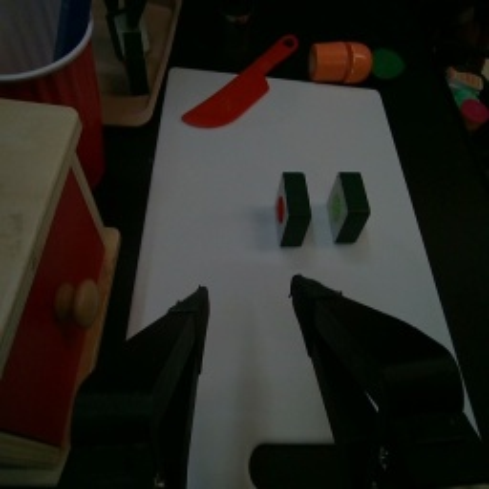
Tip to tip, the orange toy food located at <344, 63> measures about 3 in.
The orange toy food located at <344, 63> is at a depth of 14 in.
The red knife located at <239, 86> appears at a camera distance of 13 in.
